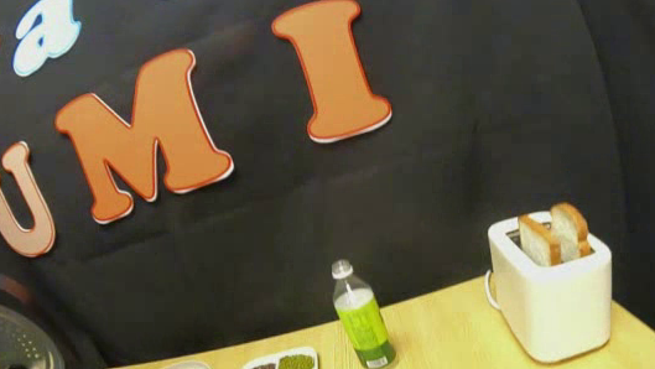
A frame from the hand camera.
- what's the real distance point <261, 97> to point <582, 237>
Report lengths in mm.
- 597 mm
- Can you tell if point <217, 223> is closer to the camera than point <582, 237>? (yes/no)
- no
- Estimate how far from the lens point <431, 273> is. Report lengths in mm.
- 773 mm
- I'm wondering how far point <181, 115> is from point <431, 273>. Report lengths in mm.
- 622 mm
- Compute the norm of the vector from point <82, 25> to point <217, 223>. Report lengths in mm.
- 622 mm
- How far is point <261, 97> from where the picture was taken, in mm?
- 728 mm
- the depth at point <82, 25>, in mm?
- 705 mm
